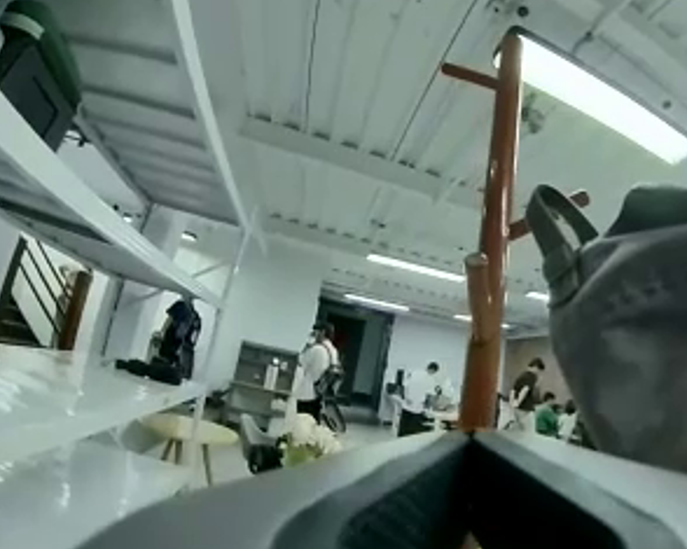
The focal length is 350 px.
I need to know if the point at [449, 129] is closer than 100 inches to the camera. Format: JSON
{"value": true}

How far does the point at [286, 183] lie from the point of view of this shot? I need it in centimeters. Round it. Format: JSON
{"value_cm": 349}

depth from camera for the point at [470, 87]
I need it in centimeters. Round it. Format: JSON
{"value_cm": 175}

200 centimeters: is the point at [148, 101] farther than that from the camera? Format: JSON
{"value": false}

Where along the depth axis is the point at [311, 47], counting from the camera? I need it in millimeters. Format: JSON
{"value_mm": 1829}

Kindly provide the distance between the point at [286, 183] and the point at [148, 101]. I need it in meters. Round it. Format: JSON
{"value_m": 2.52}

